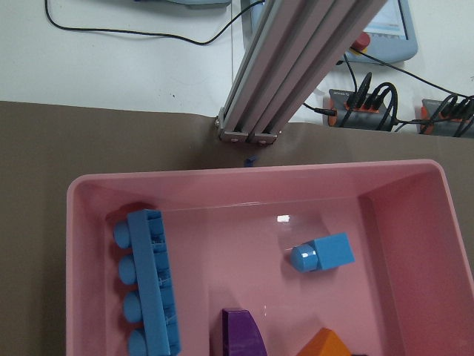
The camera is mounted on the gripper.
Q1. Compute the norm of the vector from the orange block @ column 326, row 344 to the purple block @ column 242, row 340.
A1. 0.083 m.

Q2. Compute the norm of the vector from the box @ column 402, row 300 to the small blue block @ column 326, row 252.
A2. 0.109 m.

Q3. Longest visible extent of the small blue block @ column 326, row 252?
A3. 0.062 m.

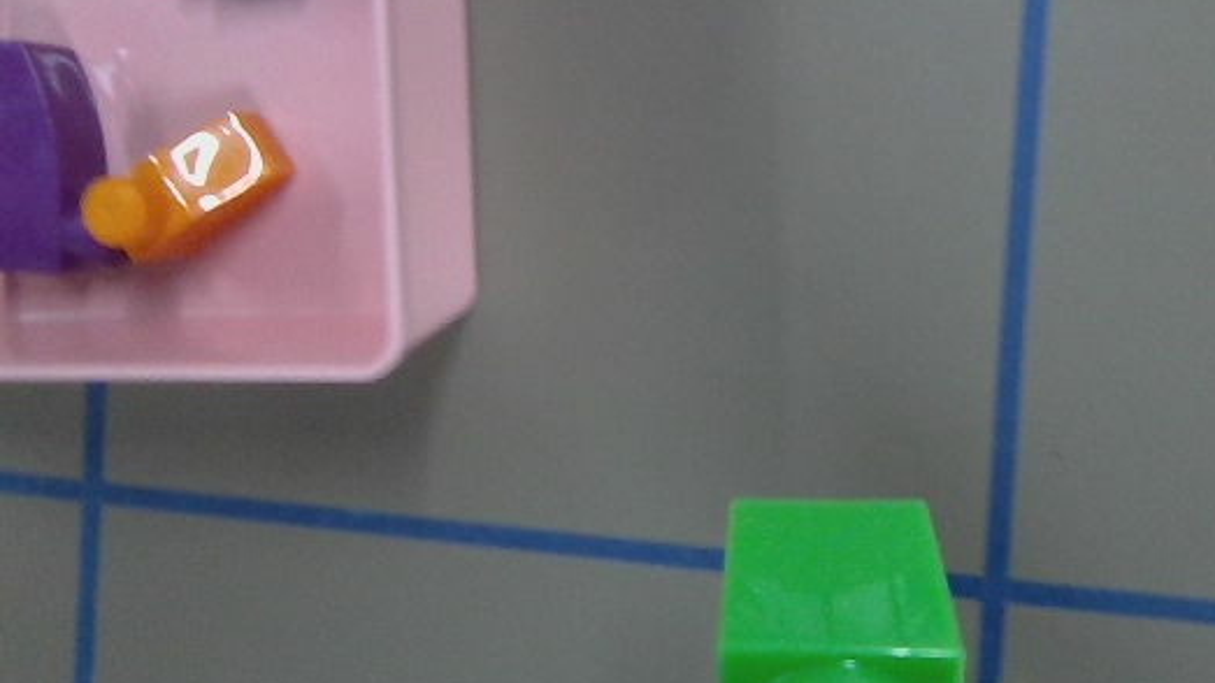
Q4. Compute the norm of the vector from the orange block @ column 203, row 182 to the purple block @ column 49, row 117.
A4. 0.073 m.

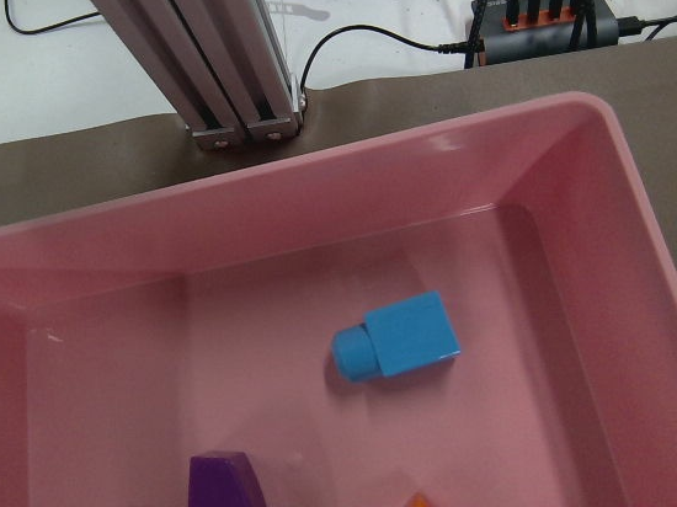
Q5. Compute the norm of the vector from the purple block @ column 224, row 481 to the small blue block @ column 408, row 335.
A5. 0.110 m.

